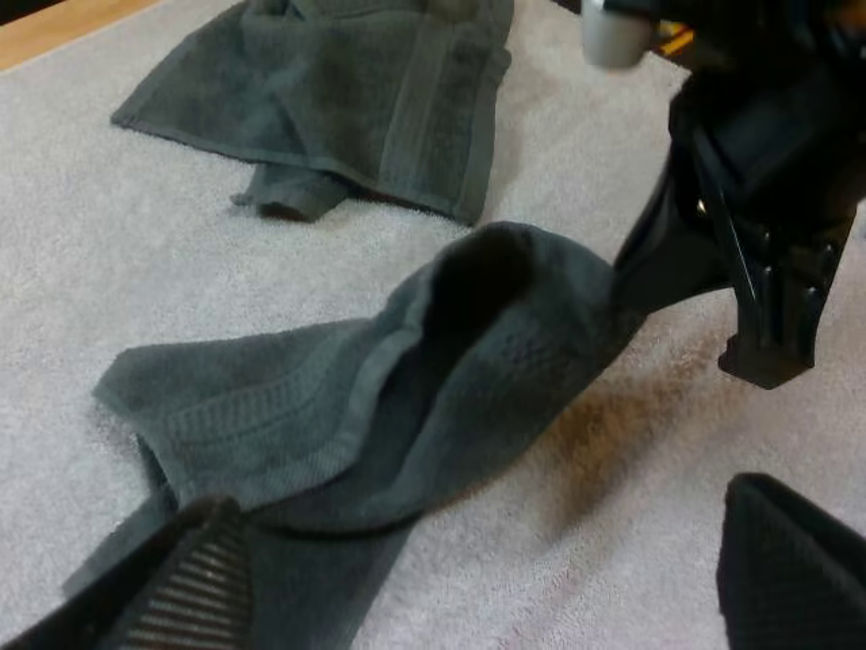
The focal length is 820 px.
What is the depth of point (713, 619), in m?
0.38
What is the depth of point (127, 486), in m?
0.39
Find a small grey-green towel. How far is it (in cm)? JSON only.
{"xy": [353, 98], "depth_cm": 54.1}
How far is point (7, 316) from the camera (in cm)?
44.4
